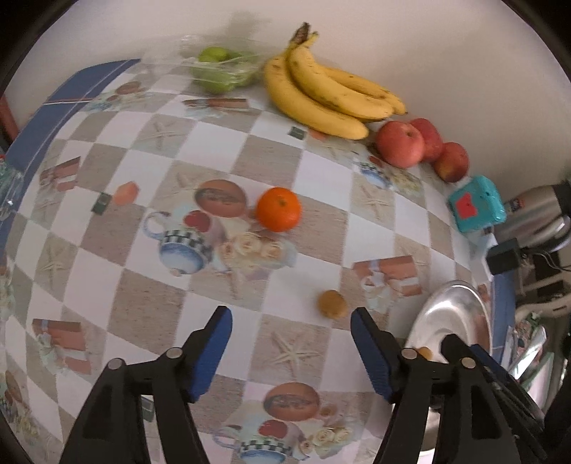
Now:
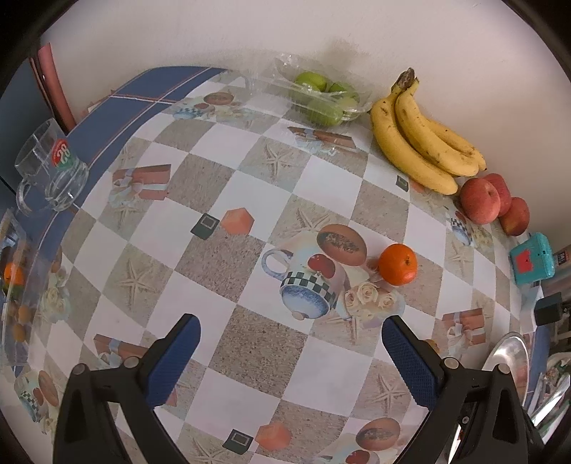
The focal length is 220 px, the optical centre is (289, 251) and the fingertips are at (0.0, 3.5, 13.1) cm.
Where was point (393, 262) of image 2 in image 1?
[268, 206]
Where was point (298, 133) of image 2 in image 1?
[190, 104]
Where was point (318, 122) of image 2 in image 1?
[211, 91]
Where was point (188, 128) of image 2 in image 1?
[96, 121]
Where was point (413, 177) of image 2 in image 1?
[311, 126]
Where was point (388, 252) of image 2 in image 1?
[264, 197]
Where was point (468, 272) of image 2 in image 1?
[386, 217]
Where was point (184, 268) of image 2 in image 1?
[86, 243]
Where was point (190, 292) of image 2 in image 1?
[90, 264]
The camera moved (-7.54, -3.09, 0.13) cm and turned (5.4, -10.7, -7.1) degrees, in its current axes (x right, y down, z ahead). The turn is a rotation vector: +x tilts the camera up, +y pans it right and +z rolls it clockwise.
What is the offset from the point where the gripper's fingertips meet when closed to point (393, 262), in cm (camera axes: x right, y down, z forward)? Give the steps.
Same point in image 1: (268, 206)
Lens distortion: too large to triangulate
Estimated depth: about 18.3 cm
Right of the camera: about 9.4 cm
Down from the camera: about 1.0 cm
Offset = (right, down, depth) - fingertips = (9.4, 1.0, 18.3) - (0.0, 3.5, 13.1) = (9.4, -2.5, 5.2) cm
Would closing now pinch that exact spot? no
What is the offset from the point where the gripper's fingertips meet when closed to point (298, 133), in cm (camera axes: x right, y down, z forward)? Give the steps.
Same point in image 1: (190, 104)
Lens distortion: too large to triangulate
Estimated depth: about 26.0 cm
Right of the camera: about 1.2 cm
Down from the camera: about -15.6 cm
Offset = (right, down, depth) - fingertips = (1.2, -15.6, 26.0) - (0.0, 3.5, 13.1) = (1.2, -19.1, 12.9) cm
Would closing now pinch that exact spot? no
